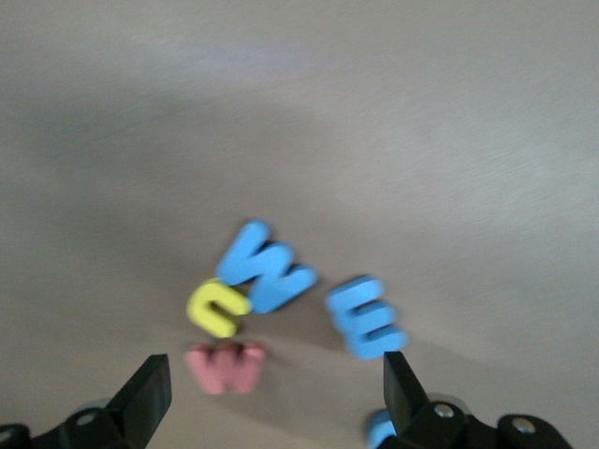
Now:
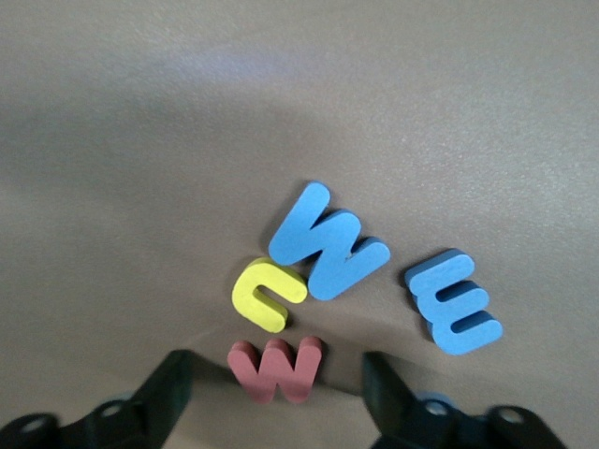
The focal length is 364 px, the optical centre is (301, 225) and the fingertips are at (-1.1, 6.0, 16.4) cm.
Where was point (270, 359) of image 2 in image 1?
[221, 358]
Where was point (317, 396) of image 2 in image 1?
[260, 388]
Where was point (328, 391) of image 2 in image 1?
[269, 385]
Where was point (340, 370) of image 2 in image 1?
[278, 368]
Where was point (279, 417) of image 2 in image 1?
[229, 404]
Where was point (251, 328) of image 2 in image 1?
[207, 333]
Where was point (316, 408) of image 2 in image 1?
[259, 397]
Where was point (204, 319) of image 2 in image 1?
[169, 325]
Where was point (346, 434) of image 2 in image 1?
[283, 418]
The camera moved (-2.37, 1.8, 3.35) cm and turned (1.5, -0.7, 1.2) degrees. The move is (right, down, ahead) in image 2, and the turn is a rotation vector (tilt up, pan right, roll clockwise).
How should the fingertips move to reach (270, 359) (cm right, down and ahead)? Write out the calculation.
Match in image 1: (221, 358)
Lens distortion: small
With the camera's turn undone = (221, 358) rotated by (-1.5, 0.7, -1.2) degrees = (228, 370)
Disparity in x = 228 - 270 = -42 px
Pixels from centre = 228 - 301 = -73 px
Depth = (focal length * move right - pixels from centre * move ahead) / disparity = (364 * (-2.37) - (-73) * 3.35) / (-42) = (-862.68 - (-244.55)) / (-42) = -618.13 / (-42) = 14.7 cm
Right of the camera = (x - centre x) * depth / focal length = (270 - 301) * 14.7 / 364 = -1.3 cm
Down from the camera = (y - centre y) * depth / focal length = (359 - 225) * 14.7 / 364 = 5.4 cm
From the fingertips = (right, down, depth) - fingertips = (-1.3, 5.4, 14.7) - (-1.1, 6.0, 16.4) = (-0.2, -0.6, -1.7) cm
Is that point where the fingertips would close? yes
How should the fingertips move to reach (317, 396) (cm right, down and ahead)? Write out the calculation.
Match in image 1: (260, 388)
Lens distortion: small
With the camera's turn undone = (260, 388) rotated by (-1.5, 0.7, -1.2) degrees = (268, 400)
Disparity in x = 268 - 317 = -49 px
Pixels from centre = 268 - 301 = -33 px
Depth = (focal length * move right - pixels from centre * move ahead) / disparity = (364 * (-2.37) - (-33) * 3.35) / (-49) = (-862.68 - (-110.55)) / (-49) = -752.13 / (-49) = 15.3 cm
Right of the camera = (x - centre x) * depth / focal length = (317 - 301) * 15.3 / 364 = 0.7 cm
Down from the camera = (y - centre y) * depth / focal length = (396 - 225) * 15.3 / 364 = 7.2 cm
From the fingertips = (right, down, depth) - fingertips = (0.7, 7.2, 15.3) - (-1.1, 6.0, 16.4) = (1.8, 1.2, -1.1) cm
Is that point where the fingertips would close? maybe
